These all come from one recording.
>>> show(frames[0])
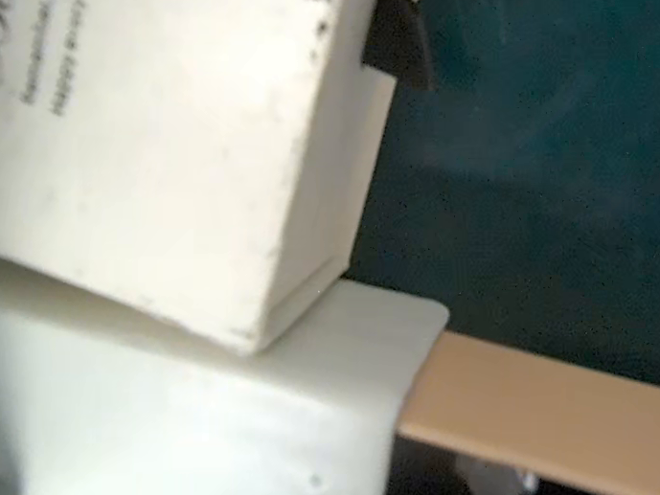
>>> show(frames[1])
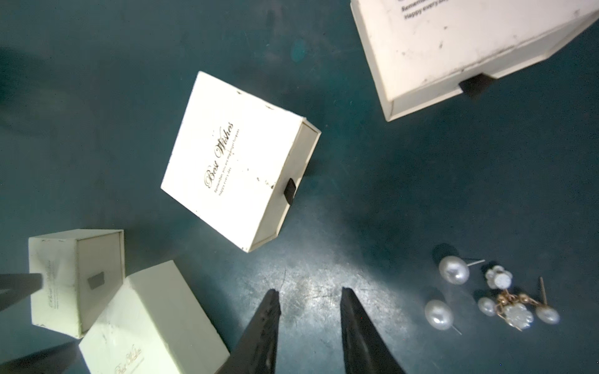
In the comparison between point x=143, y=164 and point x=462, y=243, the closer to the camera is point x=462, y=243.
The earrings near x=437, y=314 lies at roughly 116 mm from the camera.
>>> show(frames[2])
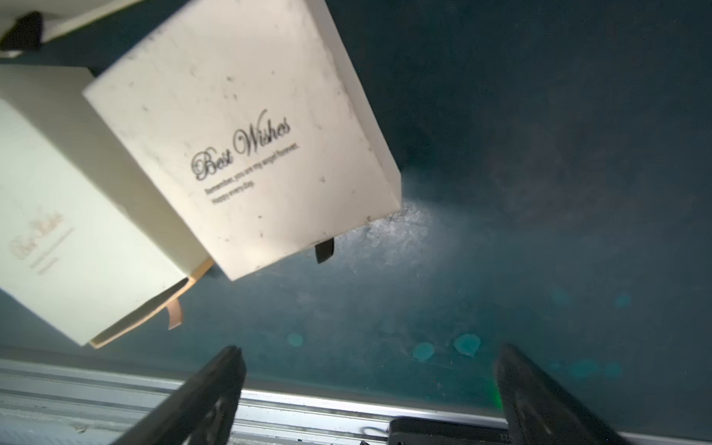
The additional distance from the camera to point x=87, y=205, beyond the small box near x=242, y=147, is 26 mm.
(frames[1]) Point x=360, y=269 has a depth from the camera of 137 mm.
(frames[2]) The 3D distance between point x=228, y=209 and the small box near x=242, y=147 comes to 21 mm.
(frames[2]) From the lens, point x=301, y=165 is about 80 mm away.
